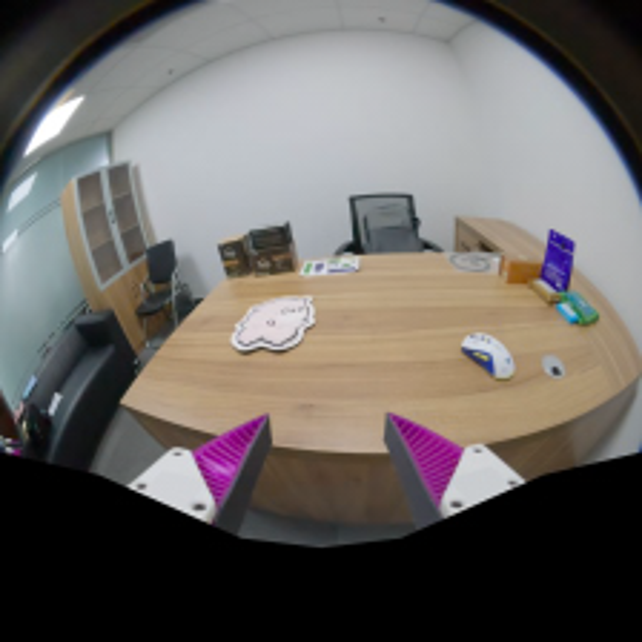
(1) Under 100 cm from the camera, the black office chair at pixel (385, 224)?
Solution: no
(2) I want to know how far the point at (170, 308) is from the pale mouse mat at pixel (273, 325). (in centimetres)
Solution: approximately 226.1 cm
(3) Checking: how far is the pale mouse mat at pixel (273, 325) from my camera right now (centimetres)?
Solution: approximately 58.0 cm
